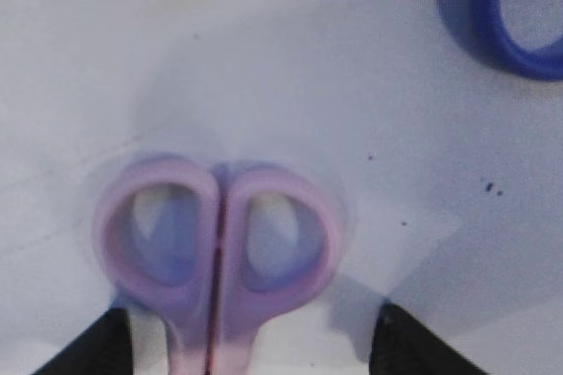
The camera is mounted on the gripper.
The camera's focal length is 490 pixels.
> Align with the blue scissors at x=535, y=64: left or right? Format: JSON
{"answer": "right"}
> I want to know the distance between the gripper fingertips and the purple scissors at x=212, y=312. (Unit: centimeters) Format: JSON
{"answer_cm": 1.3}
